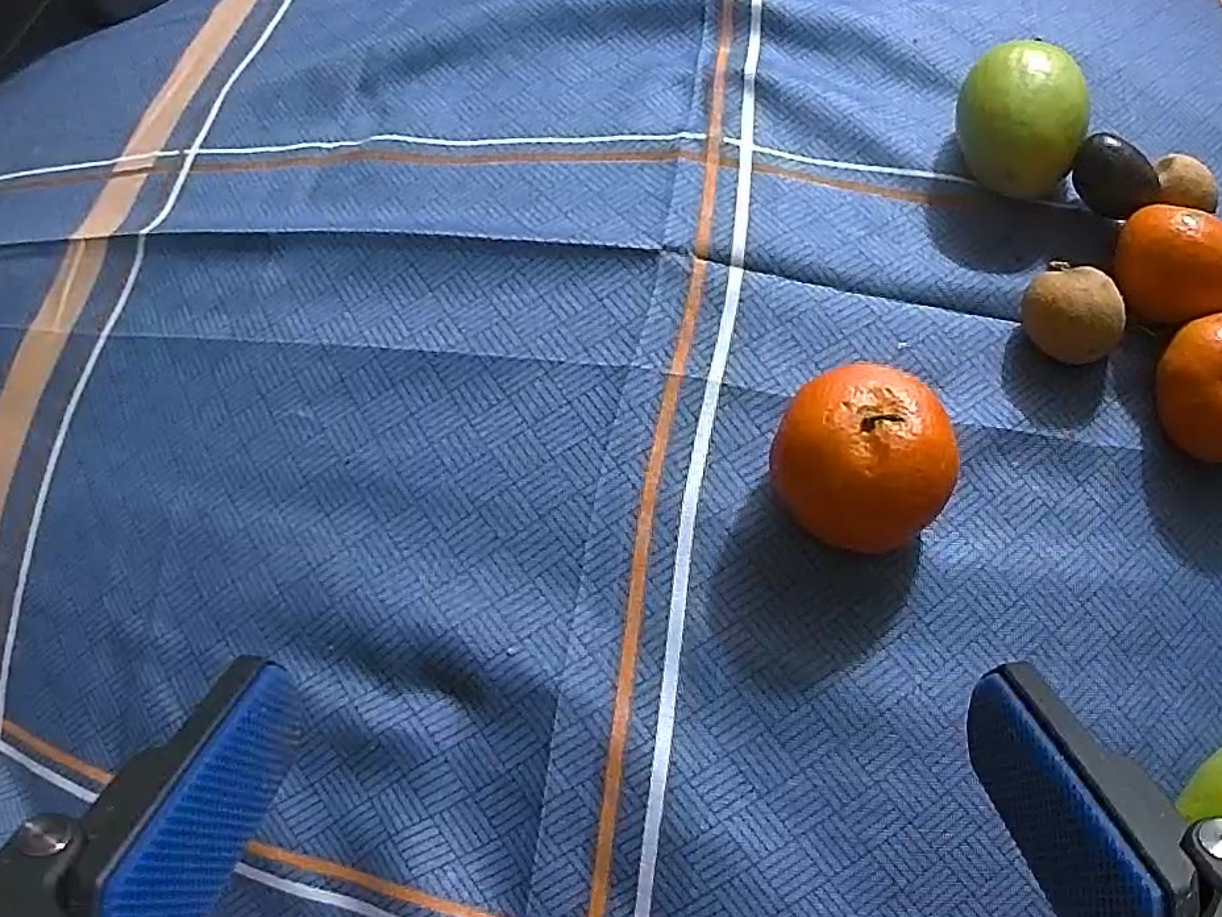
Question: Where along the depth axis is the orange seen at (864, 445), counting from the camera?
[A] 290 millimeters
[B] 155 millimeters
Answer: [B]

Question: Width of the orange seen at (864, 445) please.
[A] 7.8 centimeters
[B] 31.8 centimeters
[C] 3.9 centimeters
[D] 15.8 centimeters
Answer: [C]

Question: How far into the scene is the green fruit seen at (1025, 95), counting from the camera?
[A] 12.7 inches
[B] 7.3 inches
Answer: [B]

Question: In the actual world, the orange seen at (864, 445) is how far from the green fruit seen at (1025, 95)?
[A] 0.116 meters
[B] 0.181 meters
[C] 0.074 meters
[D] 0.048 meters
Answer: [A]

